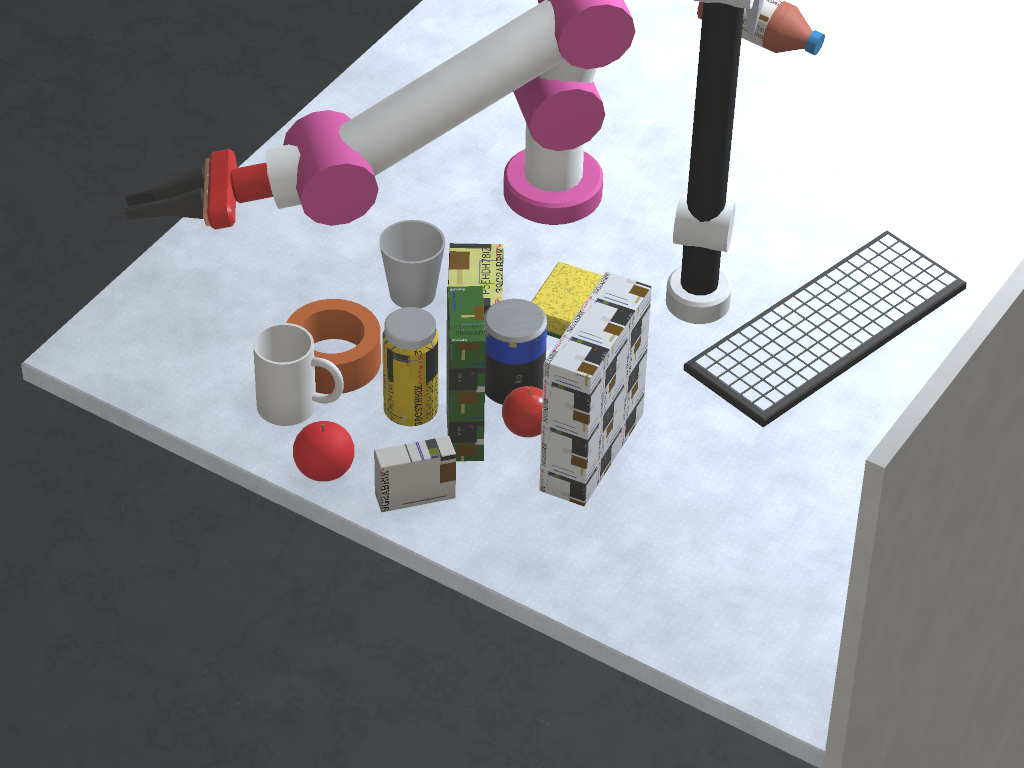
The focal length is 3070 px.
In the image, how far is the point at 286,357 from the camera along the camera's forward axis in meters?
3.562

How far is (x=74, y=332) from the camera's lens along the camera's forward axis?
365.4 cm

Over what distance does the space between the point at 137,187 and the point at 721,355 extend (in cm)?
166.3

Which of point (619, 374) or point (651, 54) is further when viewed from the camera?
point (651, 54)

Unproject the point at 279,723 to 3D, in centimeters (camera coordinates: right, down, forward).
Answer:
(-31.9, 46.5, 420.8)

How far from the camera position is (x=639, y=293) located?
3421mm

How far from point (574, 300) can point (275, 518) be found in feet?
3.183

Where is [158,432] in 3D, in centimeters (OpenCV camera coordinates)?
(-40.8, 5.6, 354.4)

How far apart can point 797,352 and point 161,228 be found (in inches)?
63.39

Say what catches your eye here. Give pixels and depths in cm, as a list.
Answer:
- keyboard [824, 328]: 365.8 cm

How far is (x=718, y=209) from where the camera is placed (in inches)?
141.05

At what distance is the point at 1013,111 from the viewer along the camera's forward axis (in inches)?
157.01

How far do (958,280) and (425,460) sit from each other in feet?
2.438

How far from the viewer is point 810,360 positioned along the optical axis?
11.869 ft

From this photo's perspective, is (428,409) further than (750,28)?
No

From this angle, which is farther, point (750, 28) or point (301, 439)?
point (750, 28)

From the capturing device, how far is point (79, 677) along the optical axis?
426.1 cm

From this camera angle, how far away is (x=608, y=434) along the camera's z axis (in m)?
3.460
